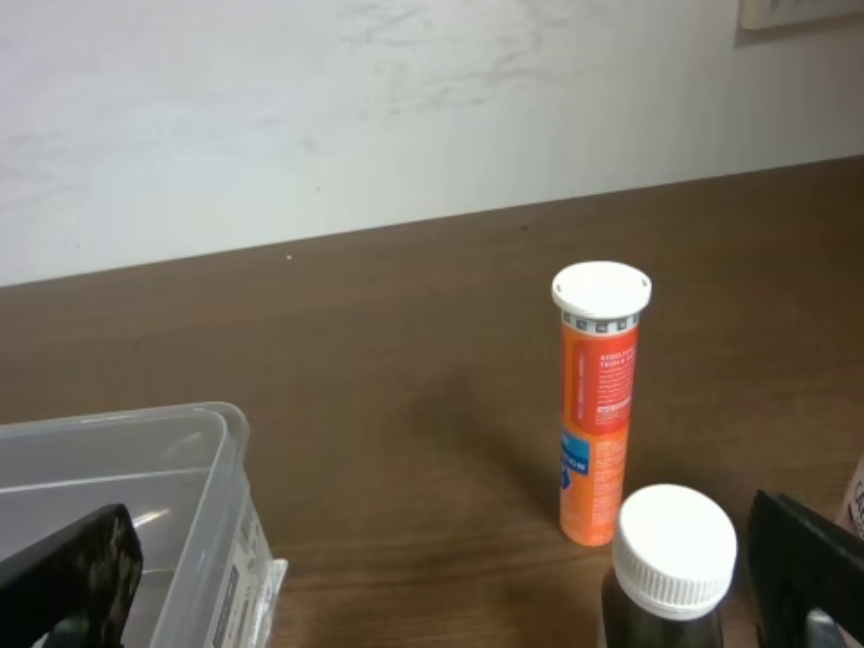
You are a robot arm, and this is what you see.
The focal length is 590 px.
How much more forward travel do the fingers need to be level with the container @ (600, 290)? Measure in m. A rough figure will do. 0.12 m
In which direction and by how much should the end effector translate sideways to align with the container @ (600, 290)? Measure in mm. 64 mm to the right
